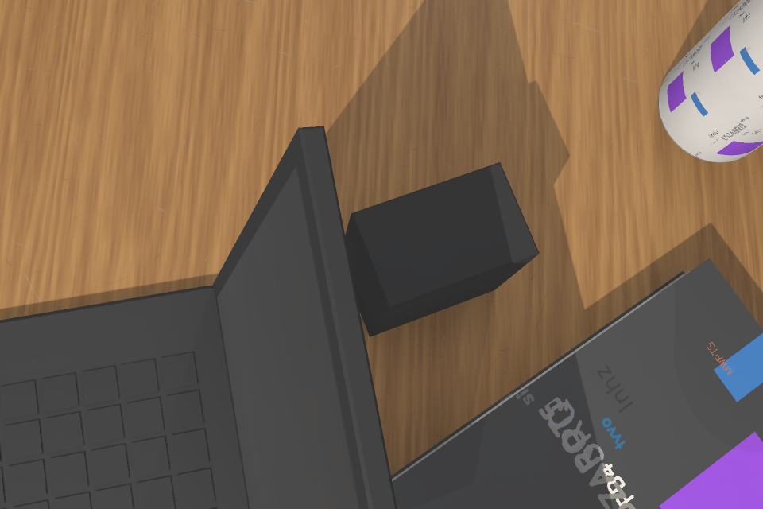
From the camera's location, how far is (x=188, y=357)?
16.80 inches

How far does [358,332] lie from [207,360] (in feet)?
0.670

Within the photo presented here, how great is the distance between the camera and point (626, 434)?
0.423 meters

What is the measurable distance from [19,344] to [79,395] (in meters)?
0.039

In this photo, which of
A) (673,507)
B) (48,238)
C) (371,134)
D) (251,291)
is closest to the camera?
(251,291)

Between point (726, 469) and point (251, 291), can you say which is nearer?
point (251, 291)

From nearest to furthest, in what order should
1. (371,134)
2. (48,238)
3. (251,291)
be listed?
(251,291) → (48,238) → (371,134)

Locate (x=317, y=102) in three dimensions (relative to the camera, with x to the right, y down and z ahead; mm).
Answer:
(-36, -85, 480)

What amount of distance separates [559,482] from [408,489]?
73 mm

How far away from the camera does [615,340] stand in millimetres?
433

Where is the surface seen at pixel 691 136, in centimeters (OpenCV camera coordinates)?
(17.2, -6.6, 47.8)

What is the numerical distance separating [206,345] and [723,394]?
26.1 cm

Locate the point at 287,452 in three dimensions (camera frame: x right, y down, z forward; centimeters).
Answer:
(-3.5, 7.2, 31.6)

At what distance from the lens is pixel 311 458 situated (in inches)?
11.15

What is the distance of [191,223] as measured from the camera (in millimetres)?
456

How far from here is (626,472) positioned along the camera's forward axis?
0.418m

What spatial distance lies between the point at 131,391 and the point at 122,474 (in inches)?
1.54

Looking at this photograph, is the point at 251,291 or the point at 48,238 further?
the point at 48,238

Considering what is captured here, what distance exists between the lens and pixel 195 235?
45.5 centimetres

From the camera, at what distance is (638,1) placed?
0.518 metres

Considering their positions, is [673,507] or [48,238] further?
[48,238]

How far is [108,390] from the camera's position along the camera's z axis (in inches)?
16.49

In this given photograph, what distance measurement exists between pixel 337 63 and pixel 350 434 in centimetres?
29.4
